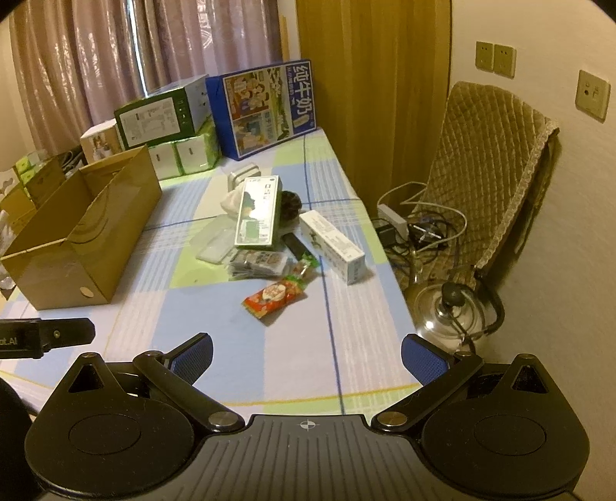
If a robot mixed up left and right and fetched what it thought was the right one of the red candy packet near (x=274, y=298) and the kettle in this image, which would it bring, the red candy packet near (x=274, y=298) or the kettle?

The red candy packet.

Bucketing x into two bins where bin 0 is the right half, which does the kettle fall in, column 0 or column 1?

Column 0.

